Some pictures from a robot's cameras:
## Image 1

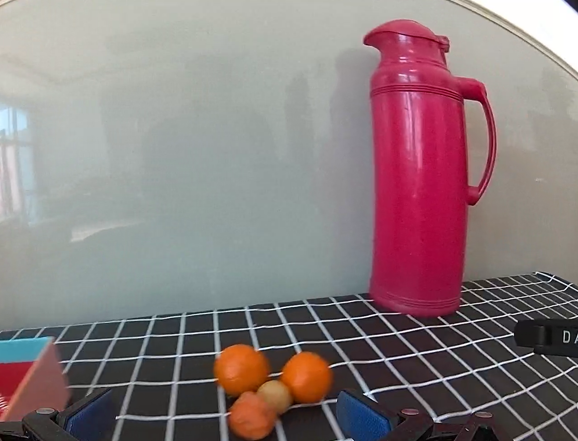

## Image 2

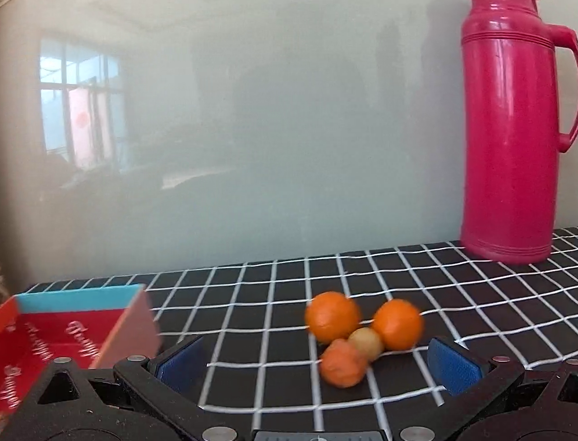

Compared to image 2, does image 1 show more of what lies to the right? yes
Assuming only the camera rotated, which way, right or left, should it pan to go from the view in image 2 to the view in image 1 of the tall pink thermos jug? right
